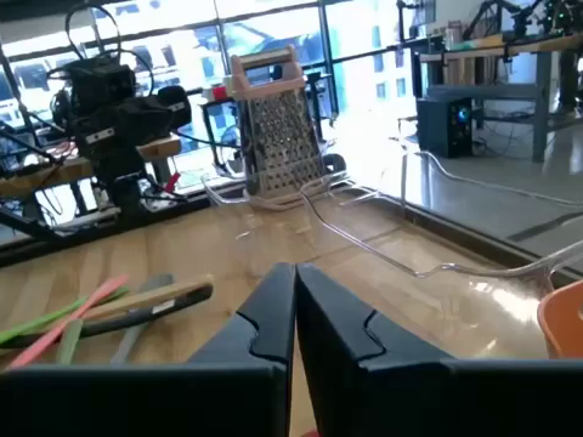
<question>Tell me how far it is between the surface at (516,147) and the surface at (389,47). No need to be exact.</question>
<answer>Approx. 1.8 meters</answer>
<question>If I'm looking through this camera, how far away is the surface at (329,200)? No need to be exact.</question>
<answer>Approx. 0.7 meters</answer>
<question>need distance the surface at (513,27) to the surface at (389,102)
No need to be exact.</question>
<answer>Approx. 1.4 meters</answer>
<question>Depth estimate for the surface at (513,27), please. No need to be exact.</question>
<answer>Approx. 3.3 meters</answer>
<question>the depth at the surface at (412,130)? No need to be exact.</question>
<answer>Approx. 4.0 meters</answer>
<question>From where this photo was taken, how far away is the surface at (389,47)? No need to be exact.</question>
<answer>Approx. 4.3 meters</answer>
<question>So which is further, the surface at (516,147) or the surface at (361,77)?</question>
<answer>The surface at (361,77)</answer>
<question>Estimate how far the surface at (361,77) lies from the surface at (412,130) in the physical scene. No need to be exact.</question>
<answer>Approx. 1.0 meters</answer>
